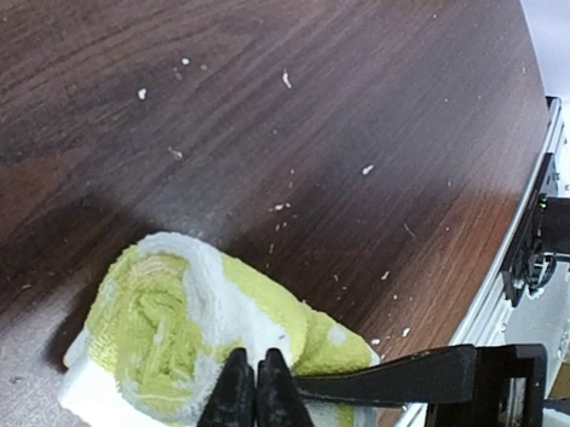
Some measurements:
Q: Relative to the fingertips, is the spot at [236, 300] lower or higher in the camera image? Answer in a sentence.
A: The spot at [236, 300] is higher in the camera image.
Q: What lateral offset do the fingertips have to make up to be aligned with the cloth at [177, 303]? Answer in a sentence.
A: Centering the tool tip on the cloth calls for a sideways translation of 2.2 cm to the left.
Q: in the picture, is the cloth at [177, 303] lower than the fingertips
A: No.
